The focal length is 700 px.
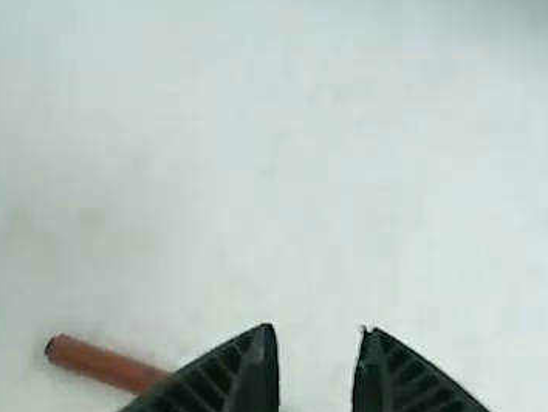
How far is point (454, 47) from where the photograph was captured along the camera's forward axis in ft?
1.087

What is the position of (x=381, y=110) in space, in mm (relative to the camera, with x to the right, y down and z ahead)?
(48, -42, 310)

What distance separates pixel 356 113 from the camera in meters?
0.308

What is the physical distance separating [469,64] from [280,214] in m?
0.123

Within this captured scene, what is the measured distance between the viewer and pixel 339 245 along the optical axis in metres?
0.280

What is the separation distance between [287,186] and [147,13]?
0.103m

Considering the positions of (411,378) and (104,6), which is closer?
(411,378)

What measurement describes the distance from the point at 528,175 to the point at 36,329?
0.696 feet

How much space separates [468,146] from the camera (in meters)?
0.308

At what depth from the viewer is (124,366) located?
0.797 ft

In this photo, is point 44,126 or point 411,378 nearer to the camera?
point 411,378

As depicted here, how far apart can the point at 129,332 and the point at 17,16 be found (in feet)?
0.487

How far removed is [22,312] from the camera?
25.5cm

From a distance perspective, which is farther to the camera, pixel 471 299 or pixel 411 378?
pixel 471 299

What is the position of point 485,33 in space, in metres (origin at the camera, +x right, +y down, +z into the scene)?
(0.103, -0.084, 0.338)

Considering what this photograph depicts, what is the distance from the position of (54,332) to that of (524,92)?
231mm

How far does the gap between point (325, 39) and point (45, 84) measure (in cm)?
12.3

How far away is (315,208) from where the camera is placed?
0.286 metres

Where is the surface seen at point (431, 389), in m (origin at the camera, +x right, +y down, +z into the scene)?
(0.026, 0.030, 0.111)

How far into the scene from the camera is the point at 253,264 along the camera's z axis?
27.2cm

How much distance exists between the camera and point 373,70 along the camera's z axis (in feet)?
1.048
